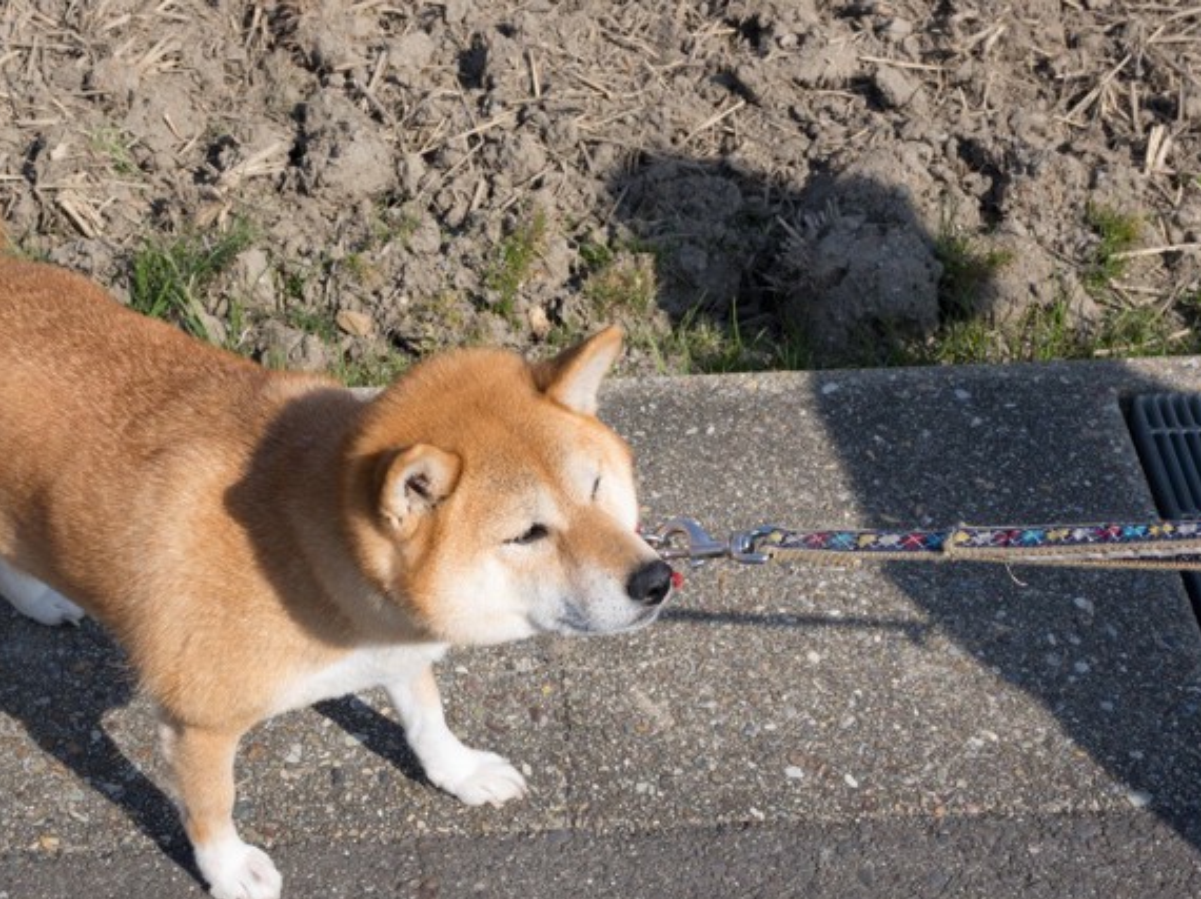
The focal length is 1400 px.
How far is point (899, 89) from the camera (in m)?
4.934
